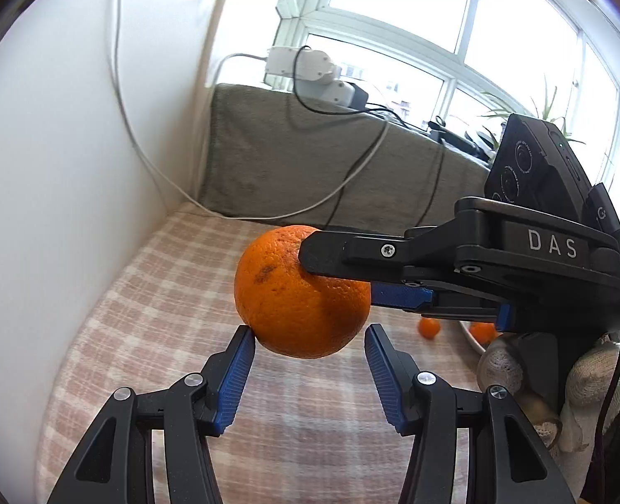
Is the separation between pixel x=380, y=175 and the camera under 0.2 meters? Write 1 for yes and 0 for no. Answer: 0
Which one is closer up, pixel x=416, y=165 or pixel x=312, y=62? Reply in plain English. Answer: When pixel x=416, y=165 and pixel x=312, y=62 are compared by distance to the camera, the closer is pixel x=312, y=62.
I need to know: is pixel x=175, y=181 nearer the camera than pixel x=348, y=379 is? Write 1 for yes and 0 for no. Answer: 0
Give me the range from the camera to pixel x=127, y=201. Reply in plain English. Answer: In camera coordinates, pixel x=127, y=201 has a depth of 0.222 meters.
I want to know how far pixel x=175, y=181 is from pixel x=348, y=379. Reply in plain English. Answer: Measured point to point, pixel x=175, y=181 and pixel x=348, y=379 are 0.340 meters apart.
